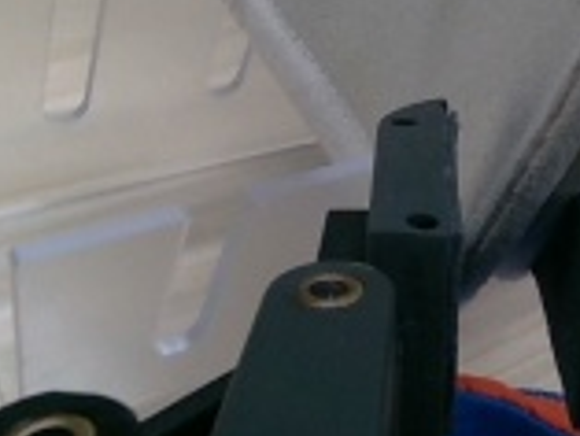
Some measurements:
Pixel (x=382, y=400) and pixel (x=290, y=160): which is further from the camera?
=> Pixel (x=290, y=160) is the more distant one.
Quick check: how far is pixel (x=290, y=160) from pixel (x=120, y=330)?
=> My estimate is 0.100 metres.
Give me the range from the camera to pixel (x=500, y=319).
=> Estimated at 0.216 metres.
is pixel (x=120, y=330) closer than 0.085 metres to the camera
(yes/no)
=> No.
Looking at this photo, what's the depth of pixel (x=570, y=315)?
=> About 0.088 metres.
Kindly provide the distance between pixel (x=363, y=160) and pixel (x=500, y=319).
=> Best guess: 0.087 metres.
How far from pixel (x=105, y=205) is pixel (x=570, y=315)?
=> They're about 0.149 metres apart.
